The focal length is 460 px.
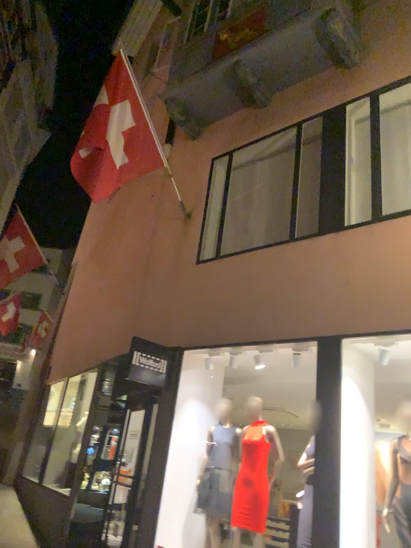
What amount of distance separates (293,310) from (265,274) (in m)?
0.57

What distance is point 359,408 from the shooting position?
13.3ft

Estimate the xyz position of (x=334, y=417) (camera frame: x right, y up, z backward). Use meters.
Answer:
(1.09, -1.26, -3.86)

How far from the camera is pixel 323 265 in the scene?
4.45 metres

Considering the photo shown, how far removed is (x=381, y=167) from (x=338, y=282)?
124cm

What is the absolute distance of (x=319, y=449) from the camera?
3770mm

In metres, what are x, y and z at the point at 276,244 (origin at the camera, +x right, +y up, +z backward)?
(0.78, 0.27, -4.99)

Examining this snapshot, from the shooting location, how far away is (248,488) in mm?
4336

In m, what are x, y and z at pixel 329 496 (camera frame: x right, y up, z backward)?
(0.98, -1.79, -3.58)

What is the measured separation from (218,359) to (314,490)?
1.70m

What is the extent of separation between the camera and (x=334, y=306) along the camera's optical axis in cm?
422

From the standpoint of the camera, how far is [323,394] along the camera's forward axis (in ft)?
13.0

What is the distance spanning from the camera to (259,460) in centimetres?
435

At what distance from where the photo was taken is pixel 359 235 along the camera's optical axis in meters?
4.35

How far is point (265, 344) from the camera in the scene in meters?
4.57
